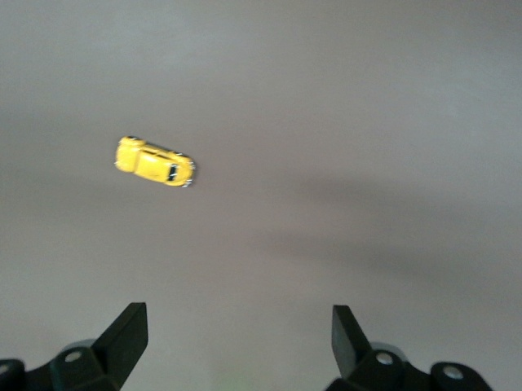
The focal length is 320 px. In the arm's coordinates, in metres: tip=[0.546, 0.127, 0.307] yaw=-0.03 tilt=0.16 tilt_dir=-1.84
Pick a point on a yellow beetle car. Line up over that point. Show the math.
Yellow beetle car: pixel (156, 161)
Going straight down, the gripper lands at: (261, 181)
Gap right in the image: about -0.140 m
Gap up in the image: about 0.035 m
Image right, in the arm's axes = (cos(yaw), sin(yaw)) = (cos(-0.03), sin(-0.03)) = (1.000, -0.030)
Image up, in the arm's axes = (-sin(yaw), cos(yaw)) = (0.030, 1.000)
Move = gap right * image right + gap up * image up = -0.140 * (1.000, -0.030) + 0.035 * (0.030, 1.000) = (-0.139, 0.039) m
Goal = tip + move = (0.546, 0.127) + (-0.139, 0.039) = (0.407, 0.166) m
Length of the move = sqrt((-0.139)^2 + 0.039^2) = 0.144 m
Lined up before the move (within 0.02 m)? 0.144 >= 0.02, so no
